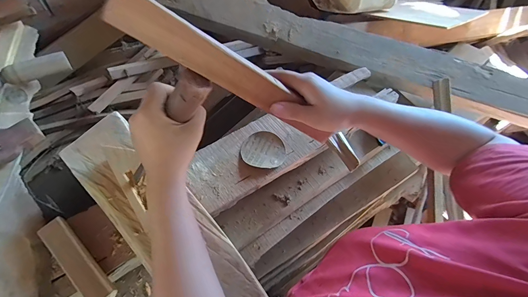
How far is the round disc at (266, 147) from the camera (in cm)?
61.7
